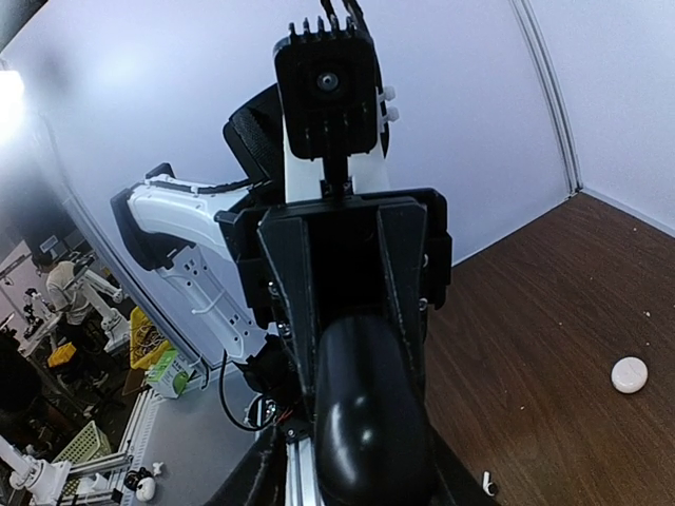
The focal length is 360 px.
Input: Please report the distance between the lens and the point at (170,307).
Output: 29.2 inches
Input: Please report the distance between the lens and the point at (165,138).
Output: 23.3 inches
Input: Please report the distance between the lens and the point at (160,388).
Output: 30.4 inches
